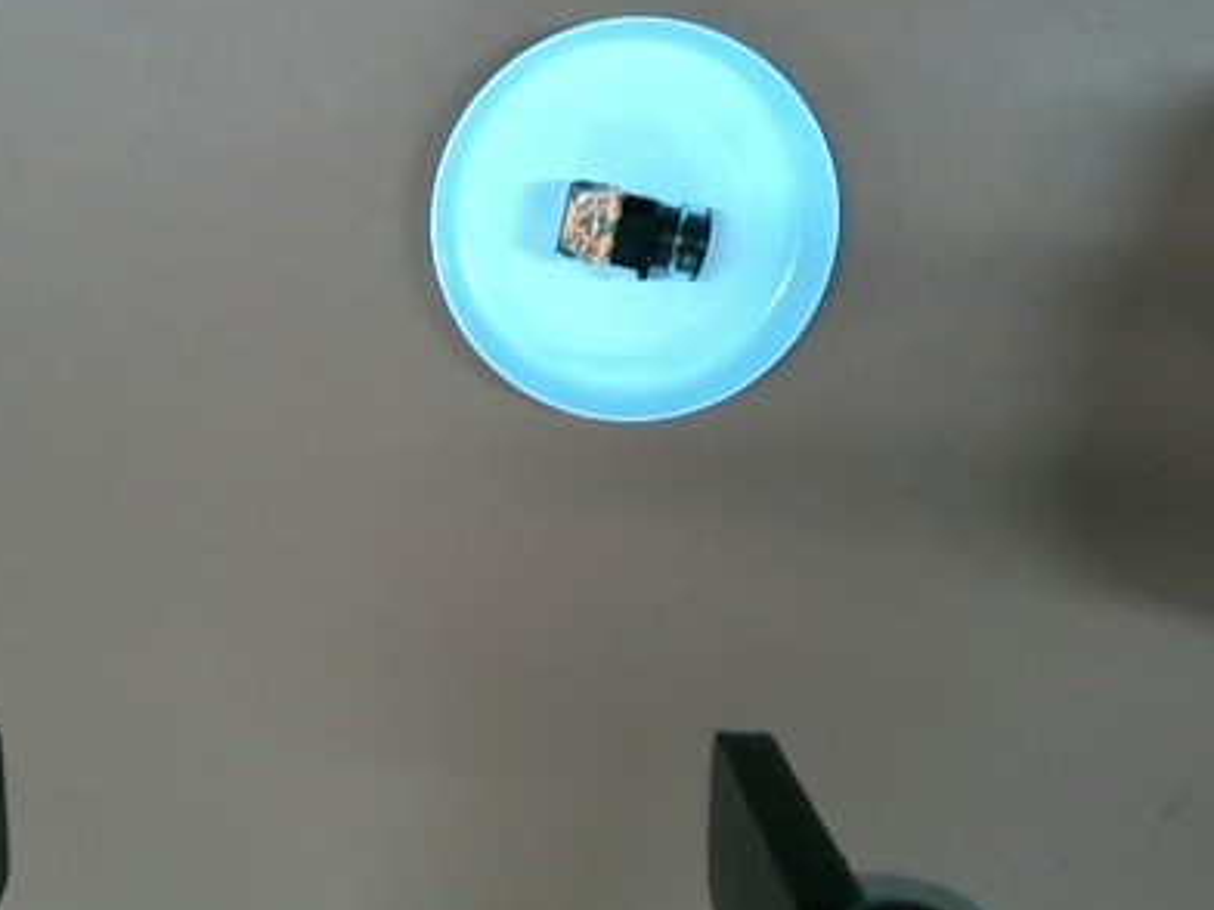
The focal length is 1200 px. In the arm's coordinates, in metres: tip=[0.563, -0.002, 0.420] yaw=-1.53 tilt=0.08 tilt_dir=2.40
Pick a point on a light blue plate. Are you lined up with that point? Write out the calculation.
Light blue plate: at (655, 106)
Spot straight below the gripper: (465, 342)
Gap right in the image ≈ 0.090 m
Gap up in the image ≈ 0.110 m
Image right, in the arm's axes = (cos(yaw), sin(yaw)) = (cos(-1.53), sin(-1.53)) = (0.041, -0.999)
Image up, in the arm's axes = (-sin(yaw), cos(yaw)) = (0.999, 0.041)
Move = gap right × image right + gap up × image up = 0.090 × (0.041, -0.999) + 0.110 × (0.999, 0.041) = (0.114, -0.085) m
Target = tip + move = (0.563, -0.002) + (0.114, -0.085) = (0.677, -0.087) m
Length of the move = √(0.114² + (-0.085)²) = 0.142 m
Lined up (within 0.02 m)? 0.142 ≥ 0.02, so no
